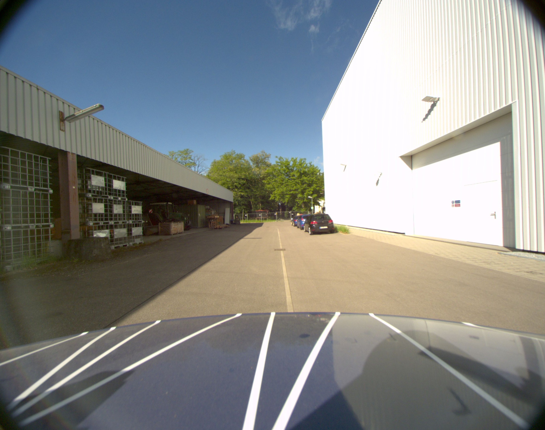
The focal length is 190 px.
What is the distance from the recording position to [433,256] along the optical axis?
20.7 ft

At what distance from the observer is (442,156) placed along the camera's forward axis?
8.59m

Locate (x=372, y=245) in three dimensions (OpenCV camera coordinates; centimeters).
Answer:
(457, 132, 881)

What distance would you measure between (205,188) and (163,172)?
7.35 meters

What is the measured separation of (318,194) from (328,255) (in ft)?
127

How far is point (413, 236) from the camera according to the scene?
414 inches

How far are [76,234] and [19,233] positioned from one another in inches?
51.6

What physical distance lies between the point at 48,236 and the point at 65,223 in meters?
1.44

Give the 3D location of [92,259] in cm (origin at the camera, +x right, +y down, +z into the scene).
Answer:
(-624, 147, 660)

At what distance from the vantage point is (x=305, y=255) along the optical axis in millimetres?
7815

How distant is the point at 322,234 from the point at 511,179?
939 centimetres

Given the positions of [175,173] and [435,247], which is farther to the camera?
[175,173]

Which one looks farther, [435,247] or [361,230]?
[361,230]

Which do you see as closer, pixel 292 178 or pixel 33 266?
pixel 33 266

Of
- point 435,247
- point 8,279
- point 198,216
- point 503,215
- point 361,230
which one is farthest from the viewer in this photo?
point 198,216

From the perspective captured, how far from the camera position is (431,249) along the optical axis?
23.9 ft

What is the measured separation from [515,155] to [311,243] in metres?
7.75

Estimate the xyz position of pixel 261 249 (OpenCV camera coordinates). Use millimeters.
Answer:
(-613, 1607, 9521)

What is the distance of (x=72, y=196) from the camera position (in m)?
6.95

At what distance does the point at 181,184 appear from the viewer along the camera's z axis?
14.9m

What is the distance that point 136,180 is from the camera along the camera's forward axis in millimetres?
17723

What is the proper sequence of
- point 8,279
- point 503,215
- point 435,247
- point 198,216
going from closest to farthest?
point 8,279 → point 503,215 → point 435,247 → point 198,216

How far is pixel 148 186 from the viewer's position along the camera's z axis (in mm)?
20665
